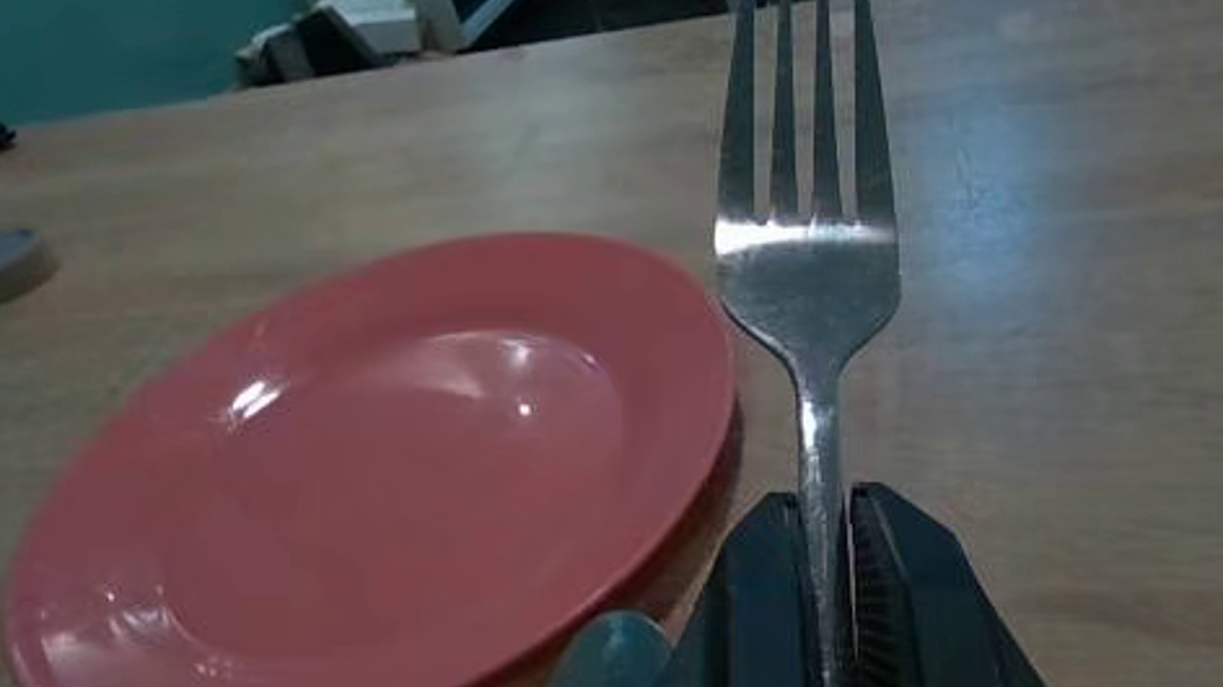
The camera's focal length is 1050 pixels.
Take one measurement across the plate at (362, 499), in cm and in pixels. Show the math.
Actual size ≈ 18.0 cm
Edge pixels: (7, 642), (728, 353)
Apparent size = sqrt((728 - 7)^2 + (642 - 353)^2) = 777 px
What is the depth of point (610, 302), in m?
0.309
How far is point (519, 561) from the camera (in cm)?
24.6
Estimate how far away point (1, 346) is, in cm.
42.5
